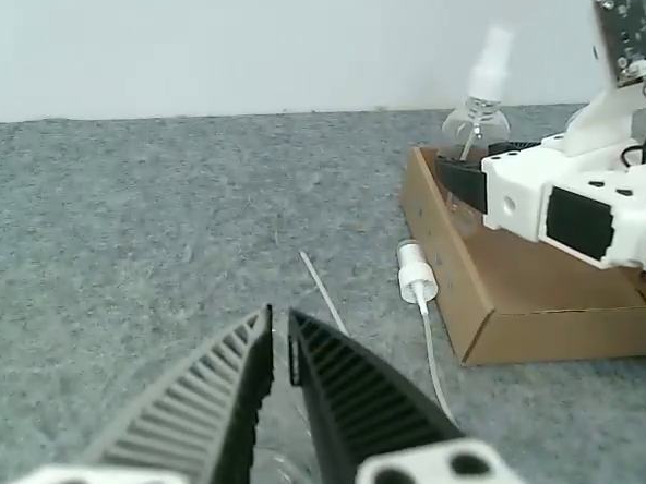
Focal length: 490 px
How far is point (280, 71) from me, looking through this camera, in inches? 18.2 inches.
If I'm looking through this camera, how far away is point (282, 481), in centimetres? Looks like 23.7 centimetres.
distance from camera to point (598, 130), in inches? I'd estimate 10.0 inches.
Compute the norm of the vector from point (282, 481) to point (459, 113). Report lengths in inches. Best guess: 9.6 inches.
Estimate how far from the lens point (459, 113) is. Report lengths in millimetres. Approximately 323 millimetres.
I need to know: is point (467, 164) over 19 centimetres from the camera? Yes
